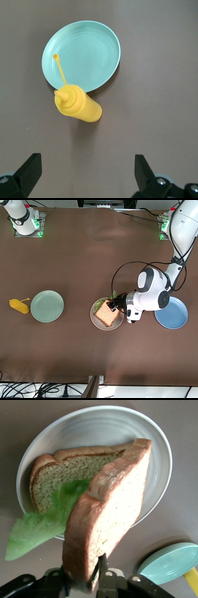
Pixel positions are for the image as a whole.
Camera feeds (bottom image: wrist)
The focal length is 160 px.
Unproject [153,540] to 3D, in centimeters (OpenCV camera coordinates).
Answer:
(12.8, 9.9, 37.7)

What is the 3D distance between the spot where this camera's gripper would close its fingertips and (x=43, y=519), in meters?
0.07

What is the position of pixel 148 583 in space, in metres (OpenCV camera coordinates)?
(0.032, 0.055, 0.103)

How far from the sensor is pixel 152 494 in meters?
0.25

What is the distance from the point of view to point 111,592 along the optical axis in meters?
0.09

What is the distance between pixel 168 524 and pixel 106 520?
285 millimetres

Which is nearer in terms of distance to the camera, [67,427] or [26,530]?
[67,427]

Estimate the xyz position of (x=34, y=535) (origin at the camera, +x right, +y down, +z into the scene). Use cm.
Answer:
(-7.6, 4.3, 18.6)

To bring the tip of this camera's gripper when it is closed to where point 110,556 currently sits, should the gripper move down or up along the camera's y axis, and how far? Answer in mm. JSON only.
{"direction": "down", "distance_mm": 68}

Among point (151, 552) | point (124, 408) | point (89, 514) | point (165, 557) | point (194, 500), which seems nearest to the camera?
point (89, 514)

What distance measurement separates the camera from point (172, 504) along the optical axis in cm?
30.8

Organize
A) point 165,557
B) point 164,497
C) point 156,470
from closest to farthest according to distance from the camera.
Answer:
point 156,470
point 164,497
point 165,557

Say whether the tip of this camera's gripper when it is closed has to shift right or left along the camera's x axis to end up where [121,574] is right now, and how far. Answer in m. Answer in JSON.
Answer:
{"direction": "right", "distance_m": 0.031}

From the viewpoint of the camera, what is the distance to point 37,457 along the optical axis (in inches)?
6.70

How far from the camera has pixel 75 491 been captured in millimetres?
185

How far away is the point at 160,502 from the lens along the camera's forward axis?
0.972ft

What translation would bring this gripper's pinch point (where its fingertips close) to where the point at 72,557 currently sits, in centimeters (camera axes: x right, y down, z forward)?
(-0.4, -2.7, -6.3)

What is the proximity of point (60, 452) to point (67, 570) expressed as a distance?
12.1cm

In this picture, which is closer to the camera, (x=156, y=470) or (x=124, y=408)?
(x=124, y=408)

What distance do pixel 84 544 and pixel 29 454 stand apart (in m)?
0.11

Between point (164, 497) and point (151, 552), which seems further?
point (151, 552)

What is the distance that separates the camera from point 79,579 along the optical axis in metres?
0.10

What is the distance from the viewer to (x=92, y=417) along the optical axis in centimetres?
16.1

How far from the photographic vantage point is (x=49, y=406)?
15.7 cm

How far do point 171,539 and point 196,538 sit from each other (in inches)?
3.76

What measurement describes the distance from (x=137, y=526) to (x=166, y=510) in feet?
0.21

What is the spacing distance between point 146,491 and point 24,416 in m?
0.19
